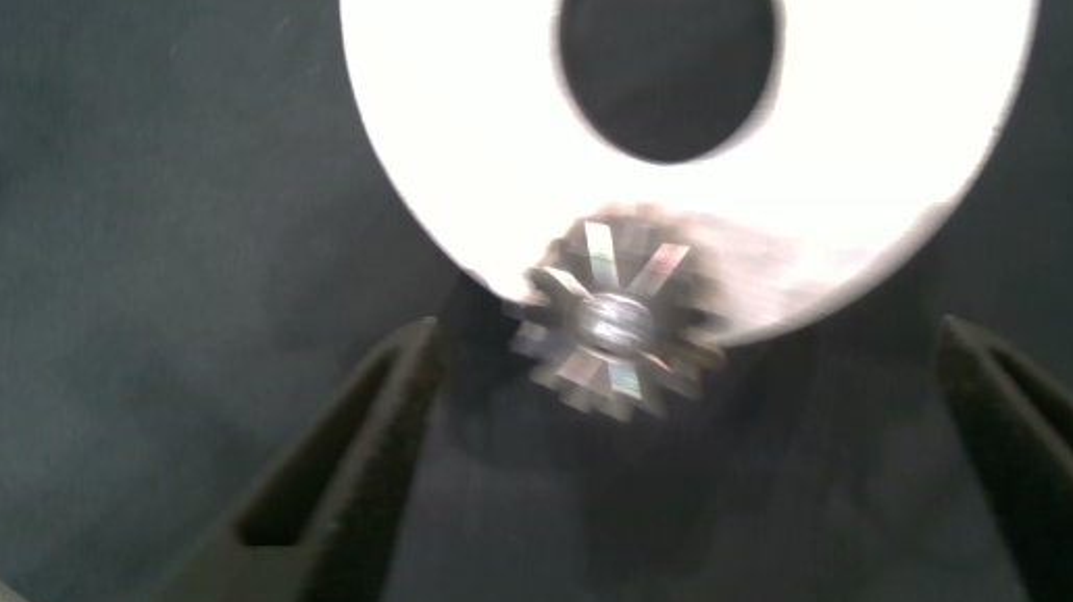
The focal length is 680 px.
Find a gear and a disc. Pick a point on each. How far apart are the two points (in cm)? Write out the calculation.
Gear: pixel (617, 323), depth: about 12.6 cm
Disc: pixel (865, 182), depth: about 14.6 cm
Difference across the image: about 6.2 cm
Depth difference = 14.6 - 12.6 = 2.0 cm
Total distance = sqrt(difference across the image^2 + depth difference^2) = sqrt(6.2^2 + 2.0^2) = 6.5 cm
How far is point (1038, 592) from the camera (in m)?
0.093
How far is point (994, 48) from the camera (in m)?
0.134
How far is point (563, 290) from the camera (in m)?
0.131
